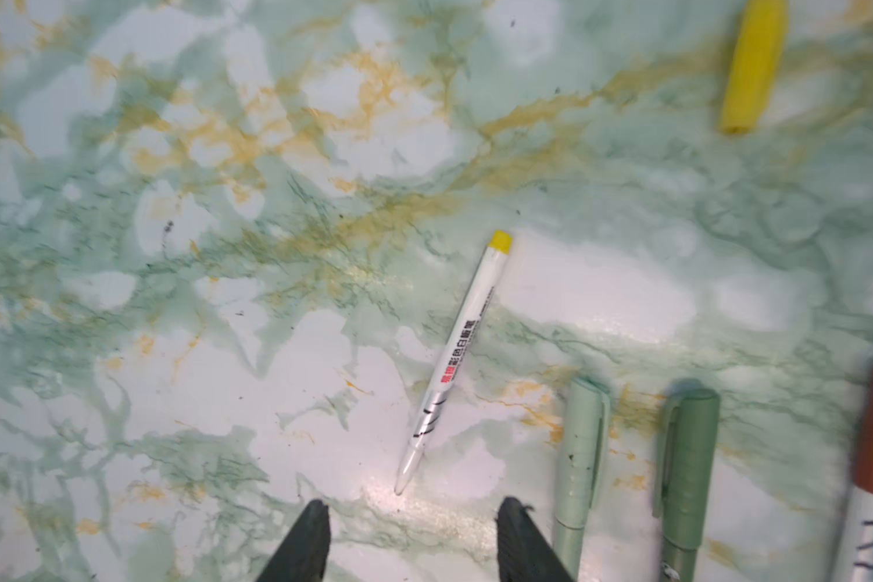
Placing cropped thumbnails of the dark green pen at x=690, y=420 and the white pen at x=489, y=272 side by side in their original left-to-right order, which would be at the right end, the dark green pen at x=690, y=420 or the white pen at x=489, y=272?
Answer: the dark green pen
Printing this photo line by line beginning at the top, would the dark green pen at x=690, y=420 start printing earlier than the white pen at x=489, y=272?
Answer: no
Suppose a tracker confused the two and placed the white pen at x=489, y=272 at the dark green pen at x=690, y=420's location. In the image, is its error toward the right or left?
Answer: right
